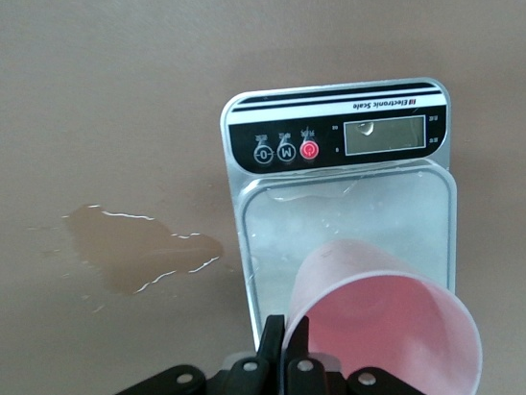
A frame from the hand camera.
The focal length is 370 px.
If you stood behind the lens, would the pink cup located at (389, 323) be on your right compared to the brown puddle located at (139, 250)? Answer in JSON.
Answer:
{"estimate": "yes"}
In the camera's view, should the gripper head right or left to get from the brown puddle located at (139, 250) to the pink cup located at (389, 323)? Answer in JSON.
Answer:
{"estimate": "right"}
